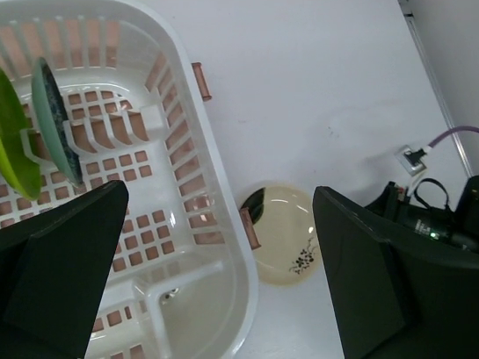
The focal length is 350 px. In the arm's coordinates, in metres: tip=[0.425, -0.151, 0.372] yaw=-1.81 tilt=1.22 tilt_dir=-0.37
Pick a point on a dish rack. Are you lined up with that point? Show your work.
Dish rack: at (180, 297)
Spot straight below the gripper: (142, 239)
Gap right in the picture ≈ 0.048 m
Gap up in the picture ≈ -0.070 m
Picture right, in the arm's axes = (cos(yaw), sin(yaw)) = (cos(-1.81), sin(-1.81)) = (-0.237, -0.972)
Picture up, in the arm's axes = (-sin(yaw), cos(yaw)) = (0.972, -0.237)
Move = gap right × picture right + gap up × picture up = 0.048 × (-0.237, -0.972) + (-0.070) × (0.972, -0.237) = (-0.079, -0.030) m
New position = tip + move = (0.425, -0.151) + (-0.079, -0.030) = (0.346, -0.181) m
Distance to move = √((-0.079)² + (-0.030)²) = 0.085 m
Lined up (within 0.02 m)? 0.085 ≥ 0.02, so no
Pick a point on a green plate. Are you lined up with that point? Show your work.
Green plate: at (8, 106)
Spot straight below the gripper: (142, 239)
Gap right in the picture ≈ -0.166 m
Gap up in the picture ≈ 0.135 m
Picture right, in the arm's axes = (cos(yaw), sin(yaw)) = (cos(-1.81), sin(-1.81)) = (-0.237, -0.972)
Picture up, in the arm's axes = (-sin(yaw), cos(yaw)) = (0.972, -0.237)
Move = gap right × picture right + gap up × picture up = -0.166 × (-0.237, -0.972) + 0.135 × (0.972, -0.237) = (0.171, 0.129) m
New position = tip + move = (0.425, -0.151) + (0.171, 0.129) = (0.596, -0.022) m
Distance to move = √(0.171² + 0.129²) = 0.214 m
Lined up (within 0.02 m)? 0.214 ≥ 0.02, so no
